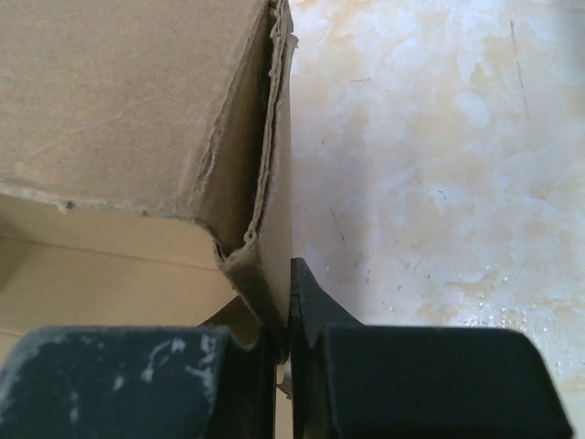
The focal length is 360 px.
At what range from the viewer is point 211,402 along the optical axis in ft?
0.098

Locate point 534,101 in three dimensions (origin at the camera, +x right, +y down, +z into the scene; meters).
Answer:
(0.144, -0.072, 0.211)

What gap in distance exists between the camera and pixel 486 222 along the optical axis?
0.206 metres

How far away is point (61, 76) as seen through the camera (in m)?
0.069

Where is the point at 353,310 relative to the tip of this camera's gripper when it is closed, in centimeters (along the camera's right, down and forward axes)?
(4.1, 3.3, 6.8)

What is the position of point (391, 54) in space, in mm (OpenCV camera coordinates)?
(67, -113, 239)

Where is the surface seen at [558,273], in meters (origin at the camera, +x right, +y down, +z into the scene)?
(0.144, 0.028, 0.192)

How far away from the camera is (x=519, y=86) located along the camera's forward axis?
21.4cm

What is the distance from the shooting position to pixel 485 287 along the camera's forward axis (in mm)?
200

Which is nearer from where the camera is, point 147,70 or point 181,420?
point 181,420

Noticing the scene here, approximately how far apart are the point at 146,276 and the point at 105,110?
18.5 cm

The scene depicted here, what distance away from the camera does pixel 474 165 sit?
21.3 cm

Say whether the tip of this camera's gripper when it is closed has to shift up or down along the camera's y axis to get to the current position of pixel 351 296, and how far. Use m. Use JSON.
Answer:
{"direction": "down", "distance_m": 0.025}

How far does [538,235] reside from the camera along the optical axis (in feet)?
0.650

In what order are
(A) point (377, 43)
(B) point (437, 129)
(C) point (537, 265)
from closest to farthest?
(C) point (537, 265), (B) point (437, 129), (A) point (377, 43)

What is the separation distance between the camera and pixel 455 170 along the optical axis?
21.5 cm

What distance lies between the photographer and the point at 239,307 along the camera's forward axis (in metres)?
0.092

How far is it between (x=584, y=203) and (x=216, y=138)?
220 mm

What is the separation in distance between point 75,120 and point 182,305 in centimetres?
17.8

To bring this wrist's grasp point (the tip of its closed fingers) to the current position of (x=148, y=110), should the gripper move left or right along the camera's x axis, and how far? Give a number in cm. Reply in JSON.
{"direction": "left", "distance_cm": 2.2}

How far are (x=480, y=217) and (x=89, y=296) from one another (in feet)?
0.817

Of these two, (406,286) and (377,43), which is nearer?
(406,286)

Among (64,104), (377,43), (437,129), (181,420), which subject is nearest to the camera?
(181,420)

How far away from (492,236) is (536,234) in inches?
0.89

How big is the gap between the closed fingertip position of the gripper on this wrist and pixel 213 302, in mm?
91

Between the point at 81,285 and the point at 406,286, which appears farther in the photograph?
the point at 81,285

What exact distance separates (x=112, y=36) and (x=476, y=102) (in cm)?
21.2
